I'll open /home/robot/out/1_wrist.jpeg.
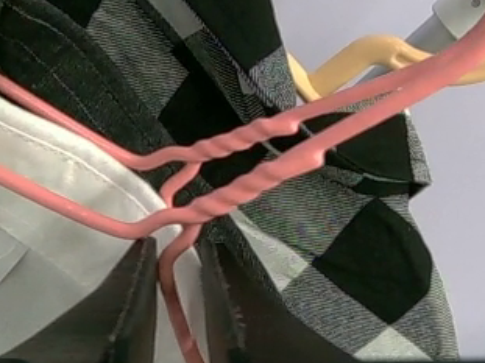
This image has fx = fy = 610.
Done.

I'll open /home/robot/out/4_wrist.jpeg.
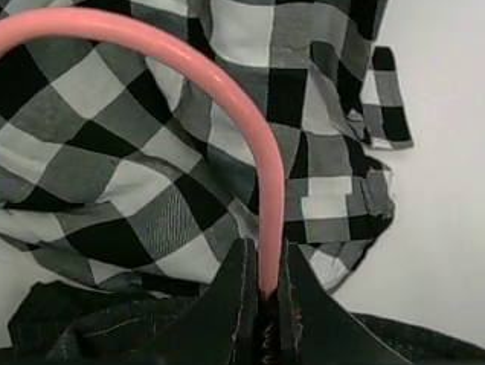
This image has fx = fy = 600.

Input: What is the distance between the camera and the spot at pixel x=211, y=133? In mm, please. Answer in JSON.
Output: {"estimate_mm": 406}
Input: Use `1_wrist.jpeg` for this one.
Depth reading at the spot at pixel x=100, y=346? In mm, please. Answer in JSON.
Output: {"estimate_mm": 81}
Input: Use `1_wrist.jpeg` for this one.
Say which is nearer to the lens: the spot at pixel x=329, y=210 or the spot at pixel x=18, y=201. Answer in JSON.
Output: {"estimate": "spot at pixel x=18, y=201"}
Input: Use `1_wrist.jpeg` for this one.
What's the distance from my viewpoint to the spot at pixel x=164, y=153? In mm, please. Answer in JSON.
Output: {"estimate_mm": 163}
